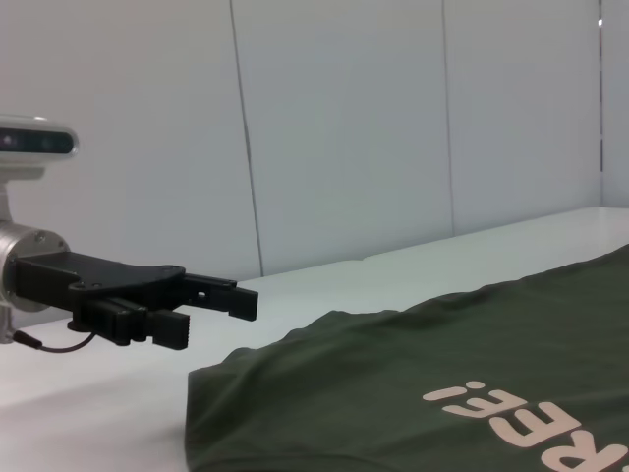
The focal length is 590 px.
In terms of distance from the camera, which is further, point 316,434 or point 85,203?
point 85,203

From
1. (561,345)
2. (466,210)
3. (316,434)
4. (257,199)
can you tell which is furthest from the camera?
(466,210)

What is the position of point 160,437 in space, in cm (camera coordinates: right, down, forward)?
(-11.5, 14.4, 43.3)

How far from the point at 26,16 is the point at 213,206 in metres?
0.341

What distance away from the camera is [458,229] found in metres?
1.115

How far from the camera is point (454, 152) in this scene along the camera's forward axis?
109.1 centimetres

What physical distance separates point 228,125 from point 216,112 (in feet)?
0.082

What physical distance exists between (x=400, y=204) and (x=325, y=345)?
54.3 centimetres

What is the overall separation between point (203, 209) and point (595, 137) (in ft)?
2.799

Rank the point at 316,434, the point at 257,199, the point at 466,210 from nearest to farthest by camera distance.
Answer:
1. the point at 316,434
2. the point at 257,199
3. the point at 466,210

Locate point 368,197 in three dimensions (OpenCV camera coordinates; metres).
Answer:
(0.081, -0.070, 1.012)

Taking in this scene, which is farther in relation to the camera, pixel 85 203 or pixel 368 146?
pixel 368 146

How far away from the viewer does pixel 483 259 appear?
891mm

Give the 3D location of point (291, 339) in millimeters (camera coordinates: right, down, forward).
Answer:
(-28, 98, 574)

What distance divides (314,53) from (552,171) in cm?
57.4

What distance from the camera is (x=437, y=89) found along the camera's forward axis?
1.057 m

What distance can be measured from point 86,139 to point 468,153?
66.0 centimetres

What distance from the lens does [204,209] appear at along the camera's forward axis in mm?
884

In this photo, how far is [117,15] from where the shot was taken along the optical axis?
80.1 centimetres

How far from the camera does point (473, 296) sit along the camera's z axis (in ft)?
2.183

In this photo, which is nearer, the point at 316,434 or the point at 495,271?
the point at 316,434

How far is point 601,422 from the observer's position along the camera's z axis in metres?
0.380

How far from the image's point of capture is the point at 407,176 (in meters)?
1.047
